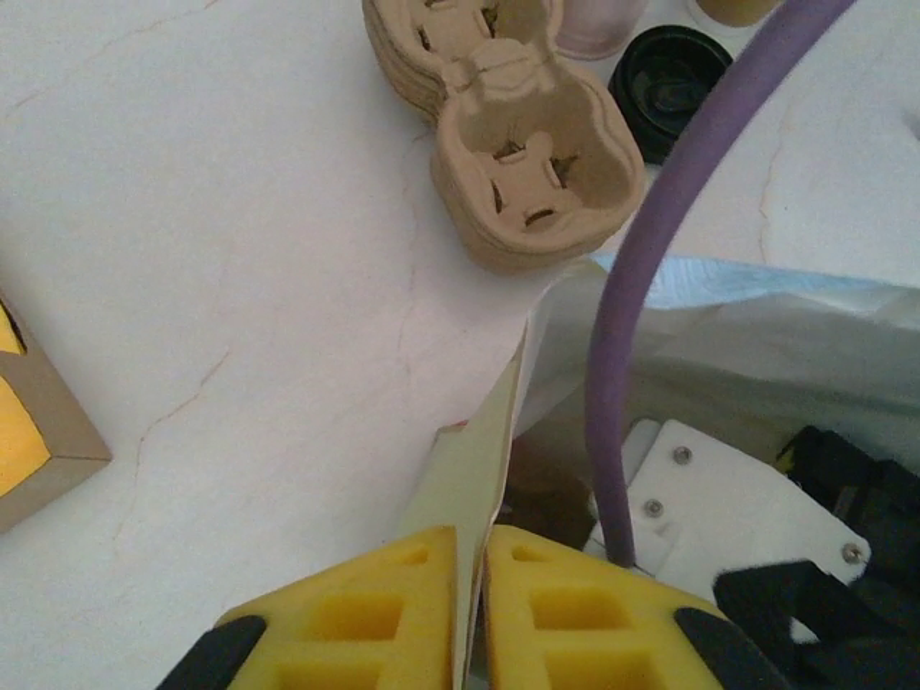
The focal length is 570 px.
If the jaws kept going straight ahead, would they pass within 0.03 m of the cup carrier? Answer yes or no.
Answer: No.
How far forward of the tool tip is the cup carrier, along the tool axis?
Answer: Roughly 0.295 m.
